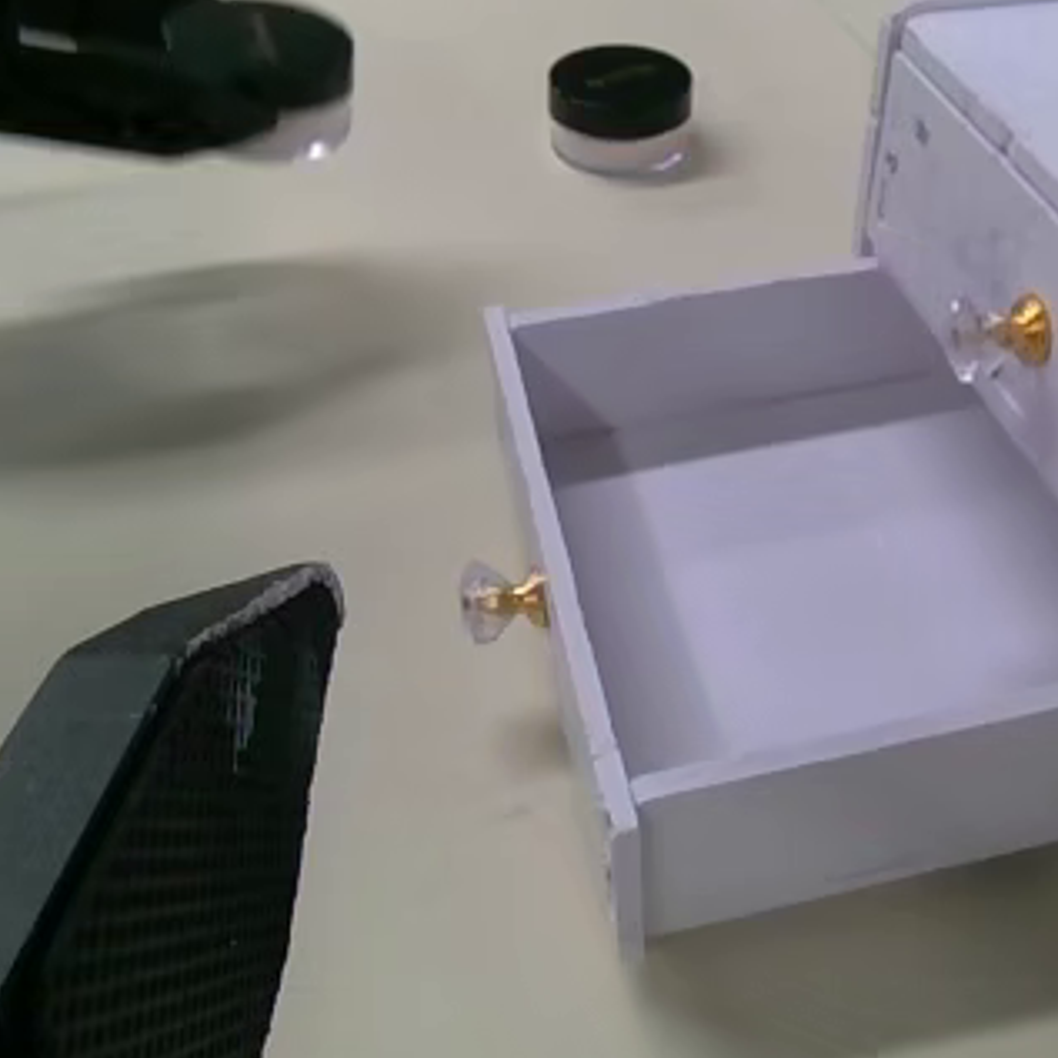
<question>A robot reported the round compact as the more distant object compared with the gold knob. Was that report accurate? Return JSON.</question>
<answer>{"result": "yes"}</answer>
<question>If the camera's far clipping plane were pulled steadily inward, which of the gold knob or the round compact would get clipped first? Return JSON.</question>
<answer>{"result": "the round compact"}</answer>
